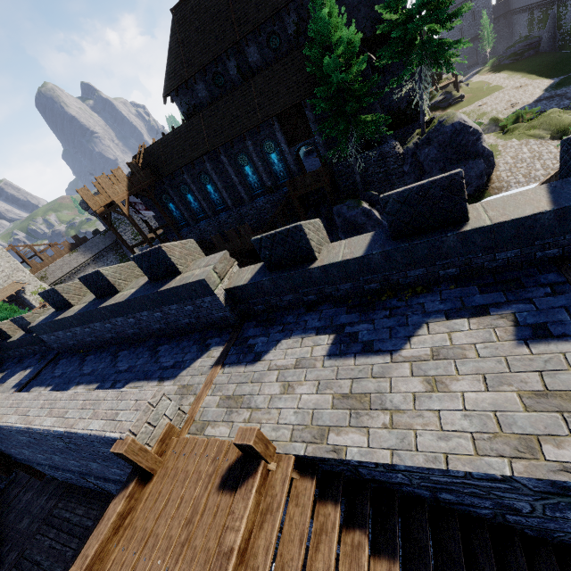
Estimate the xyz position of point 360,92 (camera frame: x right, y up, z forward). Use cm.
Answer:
(484, 1241, 1834)

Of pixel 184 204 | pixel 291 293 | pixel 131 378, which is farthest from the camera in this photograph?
pixel 184 204

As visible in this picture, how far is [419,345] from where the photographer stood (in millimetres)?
4828

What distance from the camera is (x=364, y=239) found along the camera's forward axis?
20.9 ft

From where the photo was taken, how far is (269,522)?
375 cm

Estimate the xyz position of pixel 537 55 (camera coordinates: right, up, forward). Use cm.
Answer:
(4781, 4358, 5416)

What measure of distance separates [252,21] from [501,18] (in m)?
85.7

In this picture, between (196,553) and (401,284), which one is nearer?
(196,553)

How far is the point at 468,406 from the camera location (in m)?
3.78

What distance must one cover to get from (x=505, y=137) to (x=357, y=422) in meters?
33.6

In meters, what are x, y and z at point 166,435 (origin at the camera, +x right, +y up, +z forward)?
(-2.24, -2.83, 5.37)

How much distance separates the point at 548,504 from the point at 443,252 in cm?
377

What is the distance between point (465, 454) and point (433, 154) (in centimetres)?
2208

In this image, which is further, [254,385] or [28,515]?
[28,515]

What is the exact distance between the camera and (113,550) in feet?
13.8

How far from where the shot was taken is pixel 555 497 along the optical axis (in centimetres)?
309

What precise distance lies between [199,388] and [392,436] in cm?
432

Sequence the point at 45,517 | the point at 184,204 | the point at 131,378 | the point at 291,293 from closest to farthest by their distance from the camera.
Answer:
the point at 291,293
the point at 131,378
the point at 45,517
the point at 184,204

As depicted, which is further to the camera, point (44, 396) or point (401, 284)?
point (44, 396)

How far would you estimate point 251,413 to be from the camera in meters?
5.32

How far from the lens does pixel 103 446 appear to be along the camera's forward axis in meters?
5.40

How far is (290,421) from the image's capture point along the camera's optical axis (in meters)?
4.78

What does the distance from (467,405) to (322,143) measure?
2439 cm
